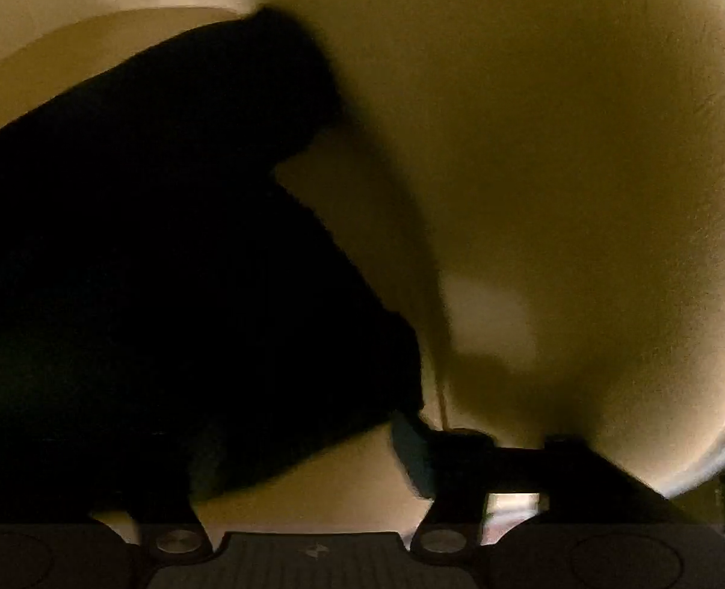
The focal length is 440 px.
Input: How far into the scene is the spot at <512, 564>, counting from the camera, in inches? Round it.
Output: The distance from the camera to the spot at <512, 564> is 2 inches.
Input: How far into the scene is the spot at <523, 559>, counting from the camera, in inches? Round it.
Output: The distance from the camera to the spot at <523, 559> is 2 inches.
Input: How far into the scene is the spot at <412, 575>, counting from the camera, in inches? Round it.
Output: The distance from the camera to the spot at <412, 575> is 2 inches.
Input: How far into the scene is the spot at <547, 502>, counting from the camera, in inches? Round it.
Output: The distance from the camera to the spot at <547, 502> is 3 inches.
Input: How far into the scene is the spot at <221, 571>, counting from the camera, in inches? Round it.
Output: The distance from the camera to the spot at <221, 571> is 2 inches.
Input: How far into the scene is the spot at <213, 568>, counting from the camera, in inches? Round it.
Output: The distance from the camera to the spot at <213, 568> is 2 inches.
